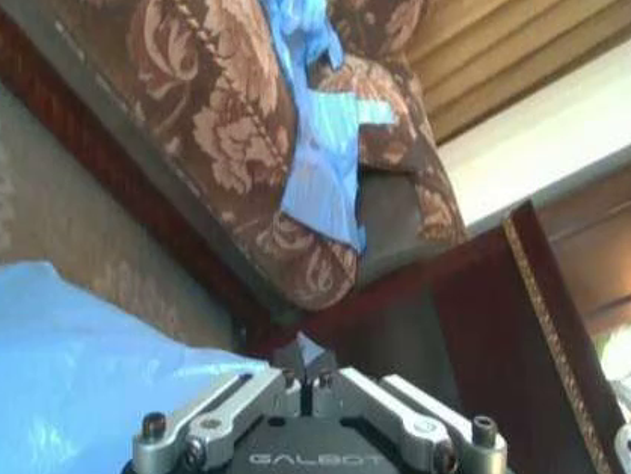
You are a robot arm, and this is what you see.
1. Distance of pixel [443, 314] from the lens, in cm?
73.1
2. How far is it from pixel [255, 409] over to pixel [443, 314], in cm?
61.0
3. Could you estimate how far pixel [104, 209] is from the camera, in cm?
108.5
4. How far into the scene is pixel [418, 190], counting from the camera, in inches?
57.0
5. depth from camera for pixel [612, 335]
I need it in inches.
120.0
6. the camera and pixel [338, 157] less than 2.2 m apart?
Yes.
